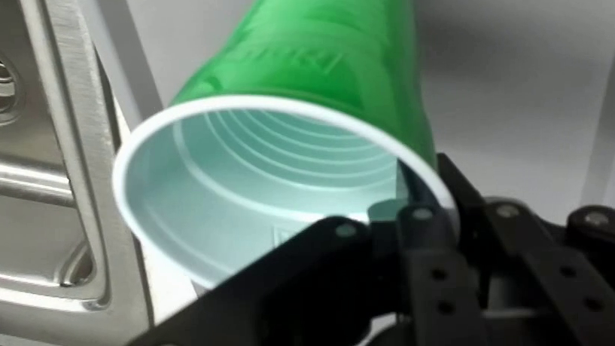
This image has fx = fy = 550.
Input: Between the spot at pixel <545, 176> and the spot at pixel <86, 294>, what's closest to the camera?
Output: The spot at pixel <545, 176> is nearer.
Input: Which of the spot at pixel <469, 323> and the grey tray near <542, 114> is at the front, depth-wise?
Output: That would be the spot at pixel <469, 323>.
Input: Does the spot at pixel <427, 254> lie farther from the camera than the spot at pixel <478, 102>?
Output: no
Input: I want to know how far the spot at pixel <161, 196> is from the camera.
Output: Somewhere near 6.8 inches.
Input: Find the depth of the spot at pixel <509, 91>.
Output: I'd say 12.0 inches.
